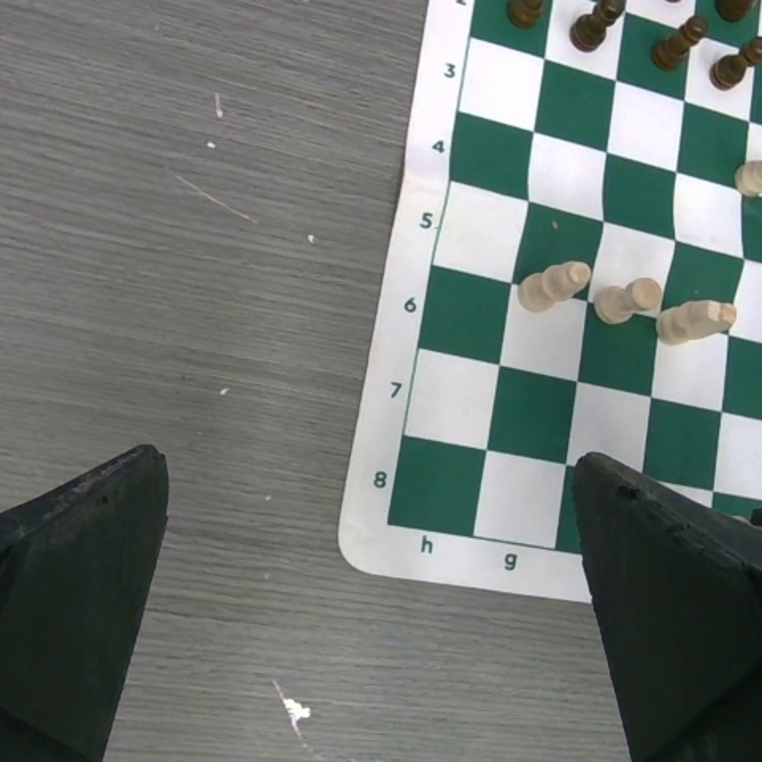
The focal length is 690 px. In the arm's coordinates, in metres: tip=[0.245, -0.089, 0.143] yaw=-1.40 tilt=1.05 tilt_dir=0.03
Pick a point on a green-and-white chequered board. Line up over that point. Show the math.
Green-and-white chequered board: at (578, 150)
Spot straight below the gripper: (296, 479)
Gap right in the image ≈ 0.125 m
Gap up in the image ≈ 0.150 m
Image right, in the arm's axes = (cos(yaw), sin(yaw)) = (cos(-1.40), sin(-1.40)) = (0.170, -0.985)
Image up, in the arm's axes = (-sin(yaw), cos(yaw)) = (0.985, 0.170)
Move = gap right * image right + gap up * image up = 0.125 * (0.170, -0.985) + 0.150 * (0.985, 0.170) = (0.169, -0.098) m
Goal = tip + move = (0.245, -0.089) + (0.169, -0.098) = (0.414, -0.187) m
Length of the move = sqrt(0.169^2 + (-0.098)^2) = 0.195 m
Lined up to begin with (within 0.02 m)? 0.195 >= 0.02, so no
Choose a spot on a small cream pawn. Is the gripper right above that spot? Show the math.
Small cream pawn: at (550, 286)
Spot straight below the gripper: (296, 479)
Gap right in the image ≈ 0.096 m
Gap up in the image ≈ 0.077 m
Image right, in the arm's axes = (cos(yaw), sin(yaw)) = (cos(-1.40), sin(-1.40)) = (0.170, -0.985)
Image up, in the arm's axes = (-sin(yaw), cos(yaw)) = (0.985, 0.170)
Move = gap right * image right + gap up * image up = 0.096 * (0.170, -0.985) + 0.077 * (0.985, 0.170) = (0.092, -0.081) m
Goal = tip + move = (0.245, -0.089) + (0.092, -0.081) = (0.337, -0.170) m
Length of the move = sqrt(0.092^2 + (-0.081)^2) = 0.123 m
Lined up (within 0.02 m)? 0.123 >= 0.02, so no
